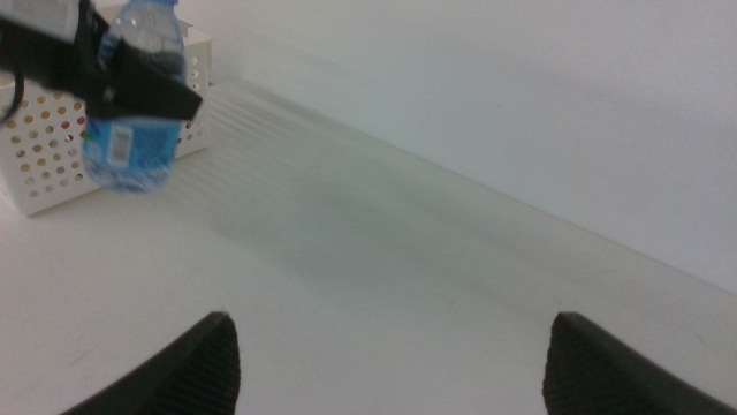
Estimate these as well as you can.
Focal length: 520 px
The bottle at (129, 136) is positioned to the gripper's left.
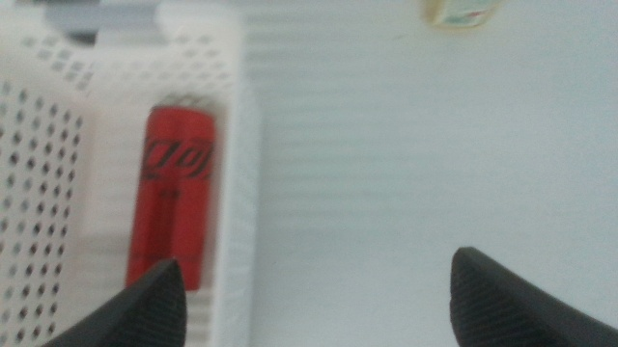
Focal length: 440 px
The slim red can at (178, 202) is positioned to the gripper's left.
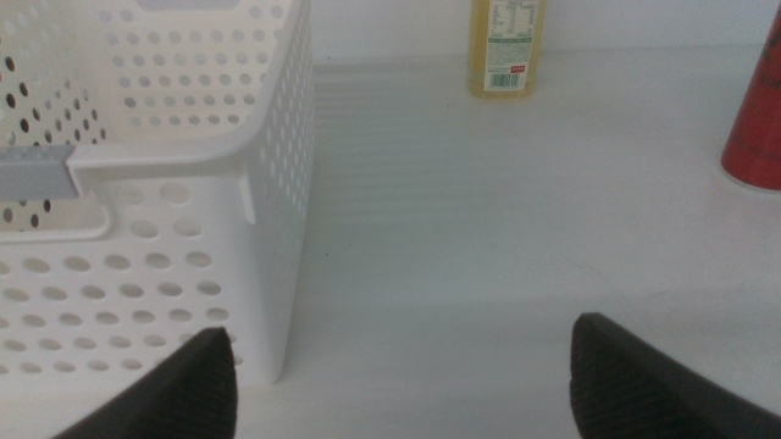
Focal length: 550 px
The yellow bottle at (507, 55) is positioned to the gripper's right.
